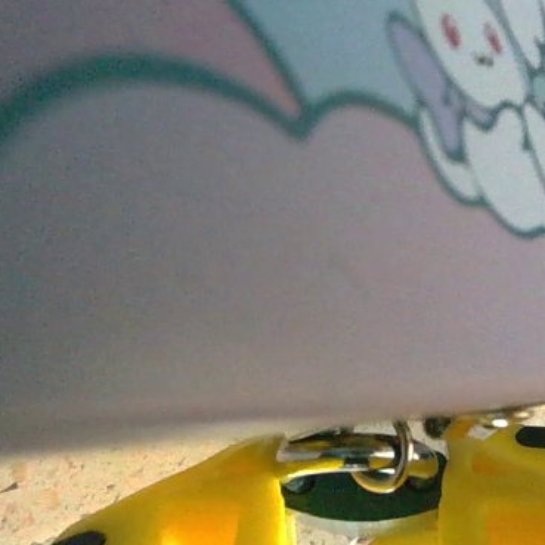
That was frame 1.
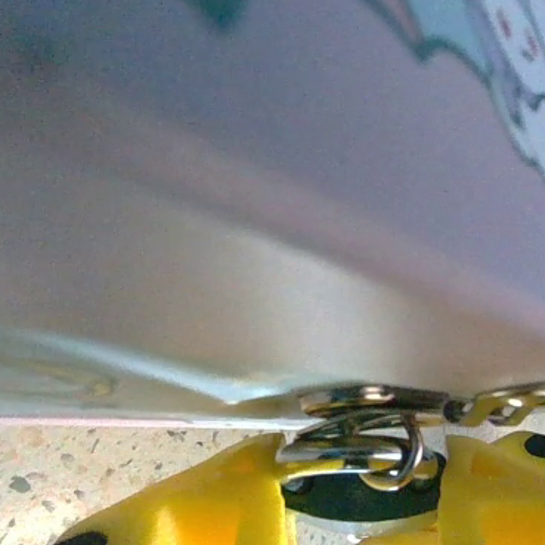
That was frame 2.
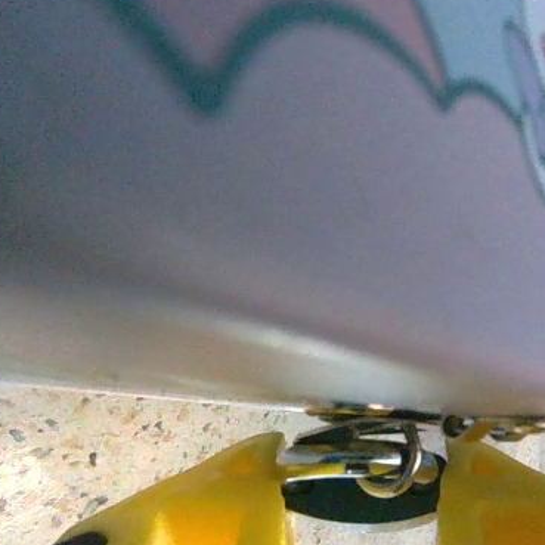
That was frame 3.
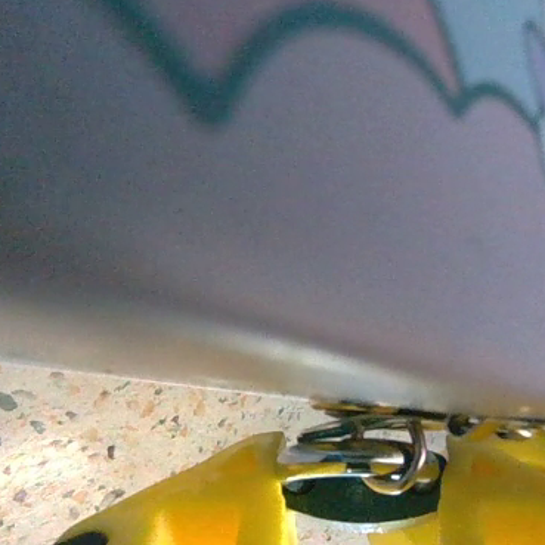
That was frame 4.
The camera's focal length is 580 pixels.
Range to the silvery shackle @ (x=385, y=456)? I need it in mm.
83

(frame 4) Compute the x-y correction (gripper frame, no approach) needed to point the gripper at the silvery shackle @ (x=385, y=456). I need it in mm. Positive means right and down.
(3, -10)

